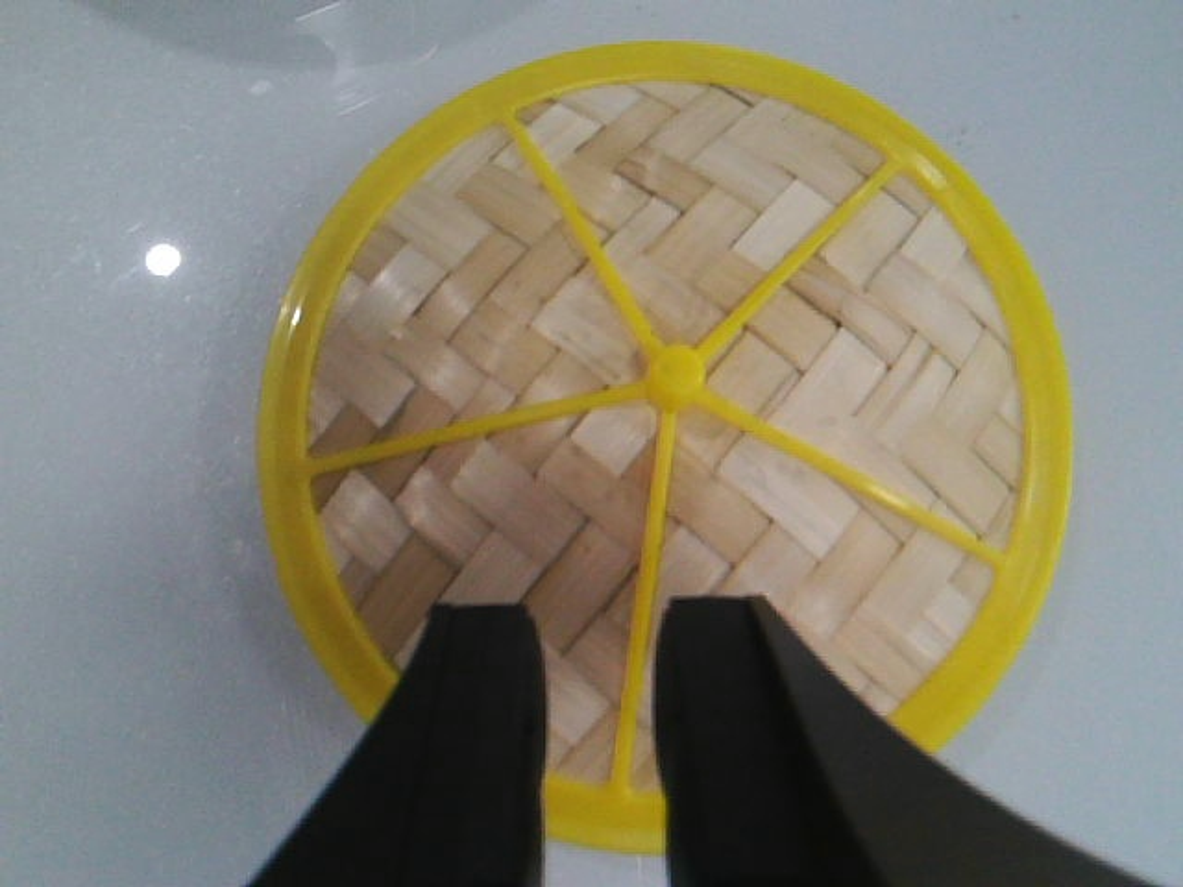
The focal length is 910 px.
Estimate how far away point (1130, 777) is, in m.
0.25
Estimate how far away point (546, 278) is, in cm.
23.8
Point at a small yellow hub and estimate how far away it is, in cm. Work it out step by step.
Pixel: (675, 379)
Edges: (654, 401), (695, 351)
Apparent span = sqrt((695 - 654)^2 + (401 - 351)^2) = 65 px
Real span ≈ 1.6 cm
Depth = focal length * real span / apparent span = 910 * 1.6 / 65 = 22.4 cm
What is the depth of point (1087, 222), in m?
0.28
